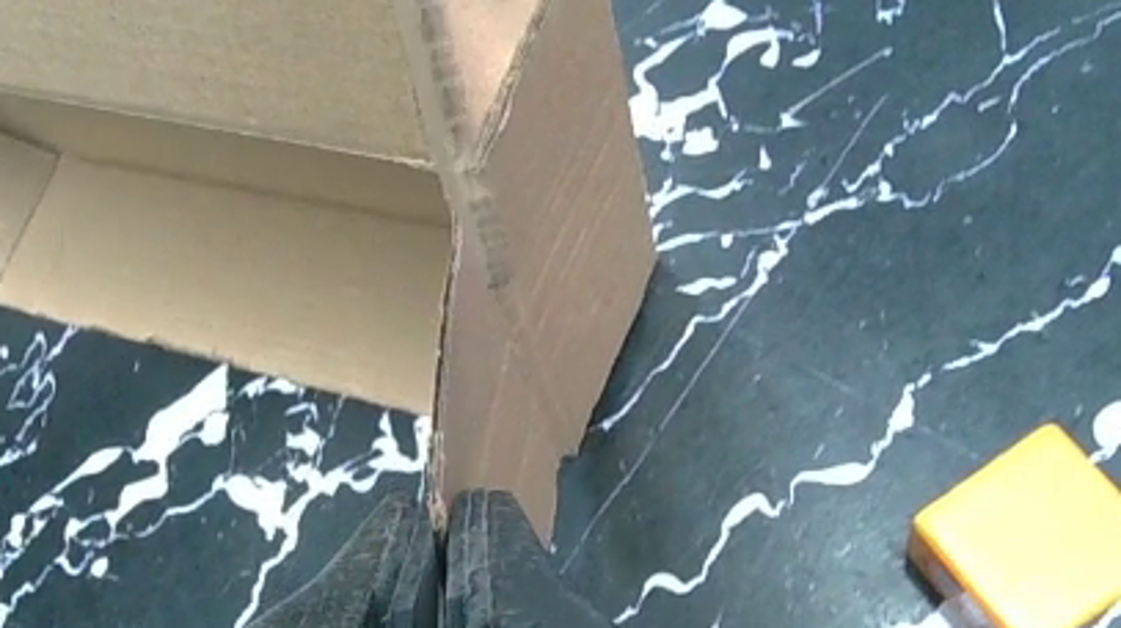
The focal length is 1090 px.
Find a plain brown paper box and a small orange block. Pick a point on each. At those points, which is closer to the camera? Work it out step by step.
Plain brown paper box: at (422, 252), depth ≈ 25.2 cm
Small orange block: at (1045, 546), depth ≈ 17.3 cm
Depths: 17.3 < 25.2
Closer: small orange block
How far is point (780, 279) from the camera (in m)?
0.232
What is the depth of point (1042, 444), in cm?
17.7
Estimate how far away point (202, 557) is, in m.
0.254
